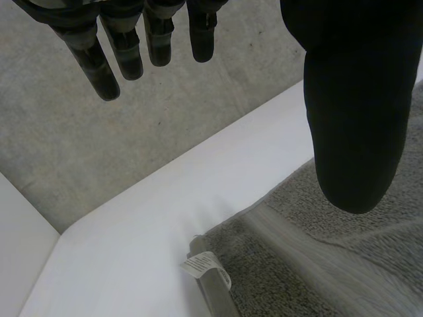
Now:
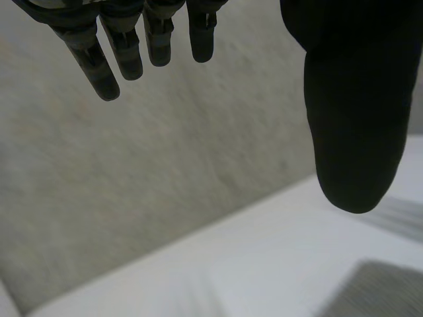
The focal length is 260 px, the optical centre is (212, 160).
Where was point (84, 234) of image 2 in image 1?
[99, 149]
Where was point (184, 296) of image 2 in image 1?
[214, 180]
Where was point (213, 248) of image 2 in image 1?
[235, 141]
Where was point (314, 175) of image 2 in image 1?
hidden
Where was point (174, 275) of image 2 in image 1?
[199, 169]
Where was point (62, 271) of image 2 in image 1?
[86, 188]
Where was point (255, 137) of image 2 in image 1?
[263, 22]
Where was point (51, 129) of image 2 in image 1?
[35, 34]
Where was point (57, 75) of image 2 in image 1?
out of view
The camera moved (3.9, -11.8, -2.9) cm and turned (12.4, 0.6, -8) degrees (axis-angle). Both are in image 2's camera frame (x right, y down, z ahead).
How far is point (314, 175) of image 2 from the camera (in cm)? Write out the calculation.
Match in image 1: hidden, so can't triangulate
Estimated depth: about 81.5 cm
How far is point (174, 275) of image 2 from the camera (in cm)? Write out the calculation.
Match in image 1: (199, 169)
Lens distortion: small
With the camera's turn undone = (199, 169) rotated by (-12.4, -0.6, 8) degrees = (191, 224)
Shift in y = 224 - 275 = -51 px
Pixels from centre = 224 - 160 = 64 px
Depth = (focal length * move down - pixels from centre * move ahead) / shift = (260 * (-11.8) - 64 * (-2.9)) / (-51) = (-3068 - (-185.6)) / (-51) = -2882.4 / (-51) = 56.5 cm
